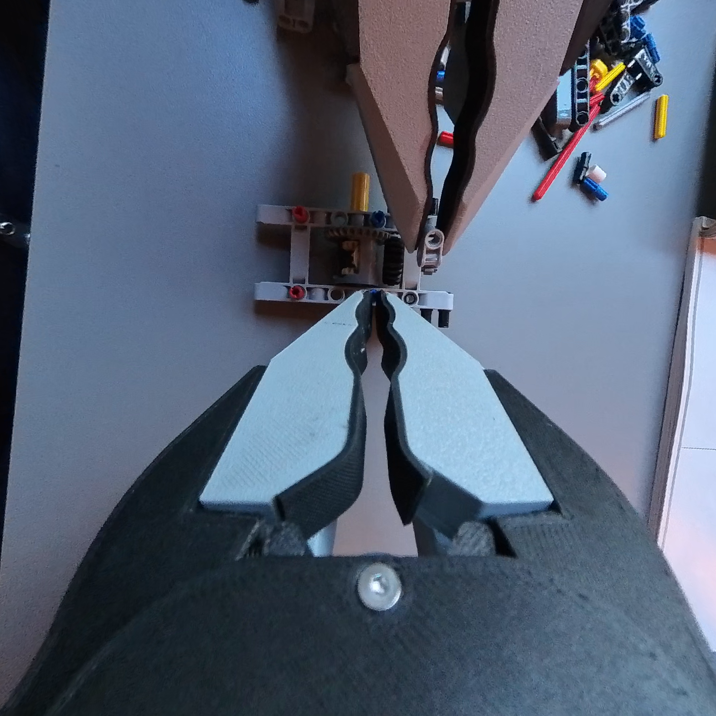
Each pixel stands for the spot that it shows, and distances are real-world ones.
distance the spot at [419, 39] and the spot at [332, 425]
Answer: 10.2 centimetres
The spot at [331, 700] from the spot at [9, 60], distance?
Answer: 35.4 centimetres
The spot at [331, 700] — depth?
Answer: 4.3 centimetres
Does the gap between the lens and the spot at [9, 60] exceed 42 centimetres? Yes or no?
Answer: no
